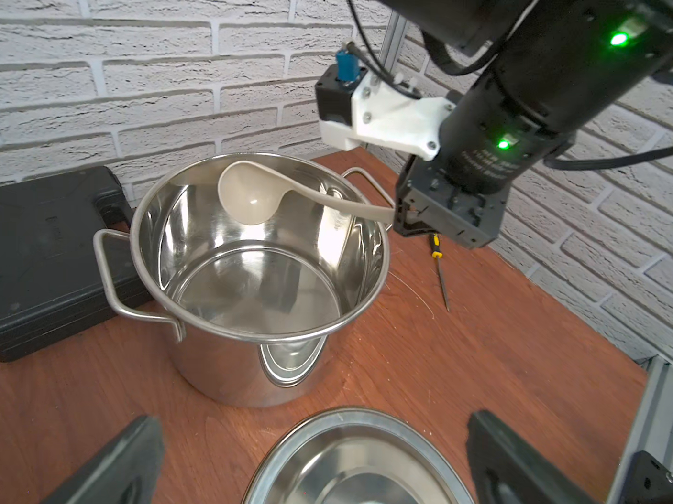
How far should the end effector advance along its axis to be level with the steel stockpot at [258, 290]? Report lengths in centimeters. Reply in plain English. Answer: Along the tool axis, the steel stockpot at [258, 290] sits beyond the tool tip by 32.1 cm.
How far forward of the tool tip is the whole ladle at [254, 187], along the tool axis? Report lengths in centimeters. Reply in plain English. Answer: To be level with the whole ladle at [254, 187], the gripper must still advance 35.2 cm.
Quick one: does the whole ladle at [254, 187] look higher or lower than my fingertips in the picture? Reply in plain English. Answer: In the picture, the whole ladle at [254, 187] appears higher than the fingertips.
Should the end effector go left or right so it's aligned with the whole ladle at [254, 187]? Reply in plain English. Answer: The side of the gripper that the whole ladle at [254, 187] is on is the left.
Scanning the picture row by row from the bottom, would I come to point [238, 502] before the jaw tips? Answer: Yes.
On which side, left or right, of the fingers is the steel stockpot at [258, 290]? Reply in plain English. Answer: To bring the tool in line with the steel stockpot at [258, 290], nudge it left.
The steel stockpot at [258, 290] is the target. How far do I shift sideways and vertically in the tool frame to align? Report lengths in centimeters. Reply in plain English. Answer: The sideways and vertical offset from the gripper's axis to the steel stockpot at [258, 290] is 8.4 cm to the left and 18.2 cm down.
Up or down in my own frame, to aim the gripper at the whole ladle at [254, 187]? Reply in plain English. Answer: To aim directly at the whole ladle at [254, 187], the end effector must shift, in its own frame, down.
